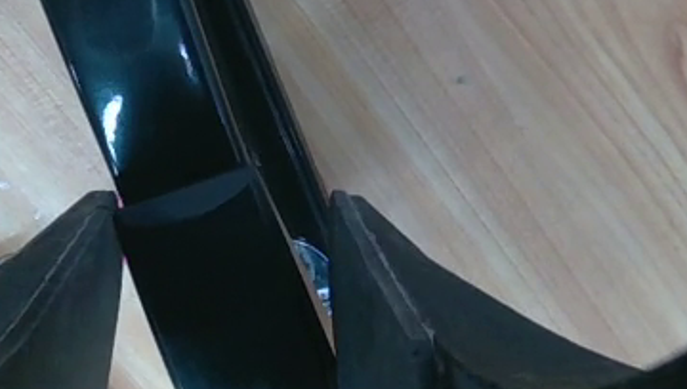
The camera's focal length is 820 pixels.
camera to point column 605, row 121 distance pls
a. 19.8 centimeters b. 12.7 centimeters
a.
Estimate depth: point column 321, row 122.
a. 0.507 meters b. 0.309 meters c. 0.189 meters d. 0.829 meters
c.
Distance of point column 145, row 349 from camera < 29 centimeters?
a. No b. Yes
b.
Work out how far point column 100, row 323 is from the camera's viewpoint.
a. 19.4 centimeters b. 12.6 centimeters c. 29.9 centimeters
b.
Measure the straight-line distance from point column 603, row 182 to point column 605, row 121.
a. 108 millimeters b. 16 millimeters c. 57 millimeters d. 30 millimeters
b.
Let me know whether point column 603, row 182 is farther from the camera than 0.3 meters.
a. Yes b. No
b.
